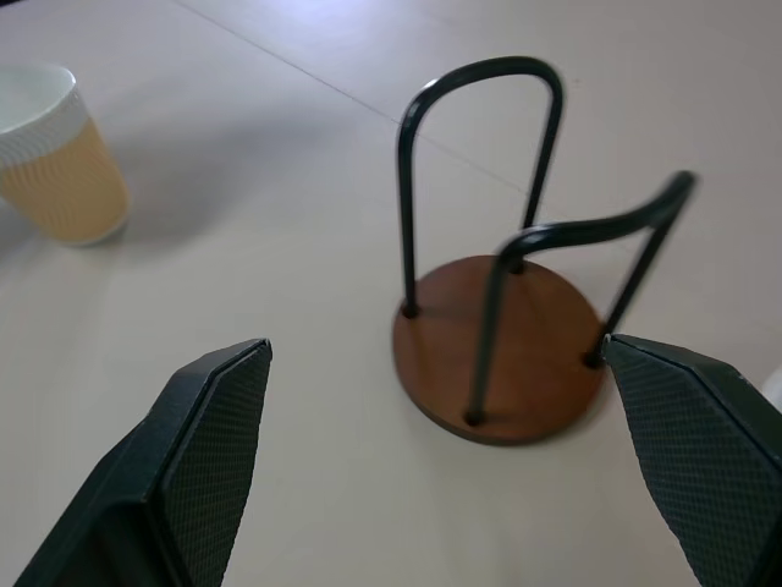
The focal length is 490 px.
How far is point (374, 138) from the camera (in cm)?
34.4
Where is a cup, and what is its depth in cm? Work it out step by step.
Position in the image: (61, 177)
Opposite edges: (64, 69), (64, 242)
Size in the image = 242 - 69 = 173 px
Physical size ≈ 10.1 cm
Distance = focal length × physical size / size in the image = 490 × 10.1 / 173 = 28.6 cm
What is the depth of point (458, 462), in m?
0.203
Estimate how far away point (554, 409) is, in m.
0.209
